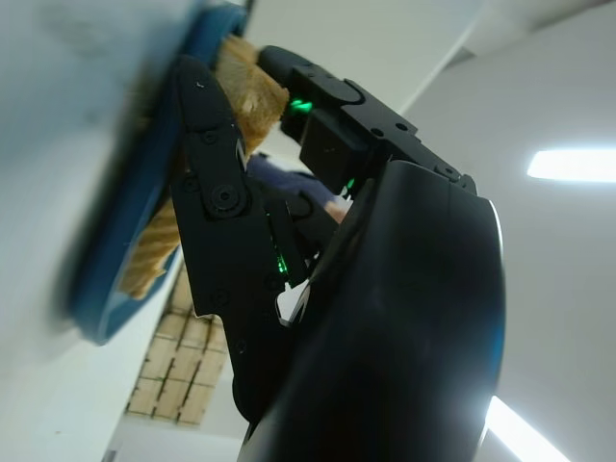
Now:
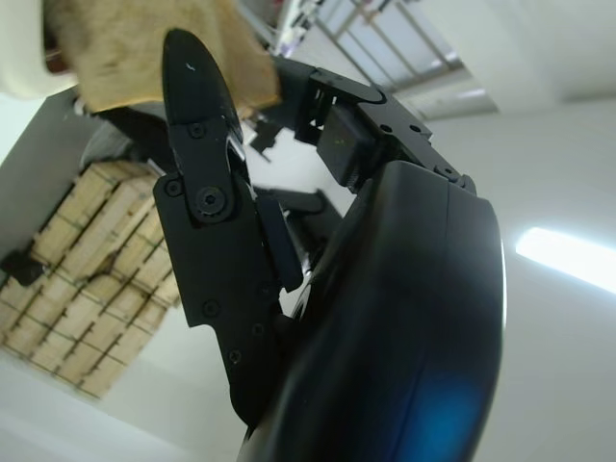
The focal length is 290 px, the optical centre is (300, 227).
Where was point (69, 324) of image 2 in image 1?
[153, 367]
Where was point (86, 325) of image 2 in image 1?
[167, 363]
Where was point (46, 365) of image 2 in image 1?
[144, 410]
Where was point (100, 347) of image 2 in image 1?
[185, 378]
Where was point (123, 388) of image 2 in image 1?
[216, 408]
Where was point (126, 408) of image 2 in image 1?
[224, 425]
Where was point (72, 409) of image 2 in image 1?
[178, 440]
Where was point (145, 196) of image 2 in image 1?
hidden
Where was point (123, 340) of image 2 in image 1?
[203, 365]
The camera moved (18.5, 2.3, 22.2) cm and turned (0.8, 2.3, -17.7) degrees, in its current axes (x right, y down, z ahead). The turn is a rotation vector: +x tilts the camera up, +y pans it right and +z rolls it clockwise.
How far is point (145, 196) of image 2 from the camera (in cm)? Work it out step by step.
Same point in image 1: hidden, so can't triangulate
Depth by eye ~ 287.1 cm
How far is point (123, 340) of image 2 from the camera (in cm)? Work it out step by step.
Same point in image 1: (203, 365)
Lens distortion: small
Without the rotation = (203, 365) rotated by (-0.8, -2.3, 17.7) degrees = (150, 334)
Disparity in x = 150 - 123 = 27 px
Pixels from centre = 150 - 300 = -150 px
Depth = (focal length * move right - pixels from centre * move ahead) / disparity = (290 * 18.5 - (-150) * 22.2) / 27 = (5365 - (-3330)) / 27 = 8695 / 27 = 322.0 cm
